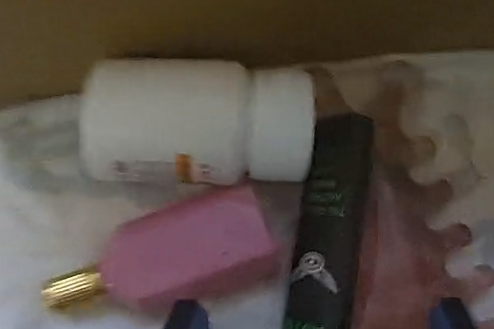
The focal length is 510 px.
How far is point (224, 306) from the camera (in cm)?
12.9
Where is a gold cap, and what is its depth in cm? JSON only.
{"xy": [72, 289], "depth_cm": 11.8}
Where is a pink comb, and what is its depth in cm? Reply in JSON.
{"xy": [399, 256], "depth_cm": 13.8}
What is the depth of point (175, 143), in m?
0.118
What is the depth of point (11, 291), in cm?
11.9
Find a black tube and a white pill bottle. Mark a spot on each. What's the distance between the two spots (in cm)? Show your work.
Black tube: at (323, 265), depth ≈ 12.4 cm
White pill bottle: at (194, 133), depth ≈ 11.9 cm
Gap in the image plane ≈ 4.5 cm
Depth gap = 12.4 − 11.9 = 0.5 cm
Total distance = √(gap in the image plane² + depth gap²) = √(4.5² + 0.5²) = 4.5 cm
